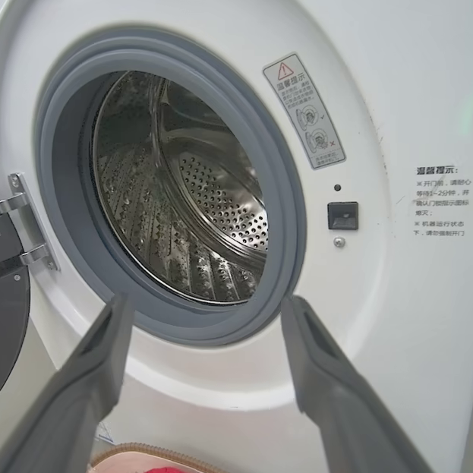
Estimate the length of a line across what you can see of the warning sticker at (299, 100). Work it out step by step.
Physical size: about 8.0 cm
Edges: (279, 60), (332, 164)
Size in the image = sqrt((332 - 279)^2 + (164 - 60)^2) = 117 px
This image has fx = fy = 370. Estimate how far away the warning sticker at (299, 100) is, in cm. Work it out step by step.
Depth = focal length * physical size / size in the image = 370 * 8.0 / 117 = 25.3 cm
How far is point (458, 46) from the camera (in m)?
0.189
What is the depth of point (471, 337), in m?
0.247
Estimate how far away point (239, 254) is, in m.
0.684
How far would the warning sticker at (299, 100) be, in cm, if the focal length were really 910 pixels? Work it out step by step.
Depth = focal length * physical size / size in the image = 910 * 8.0 / 117 = 62.2 cm
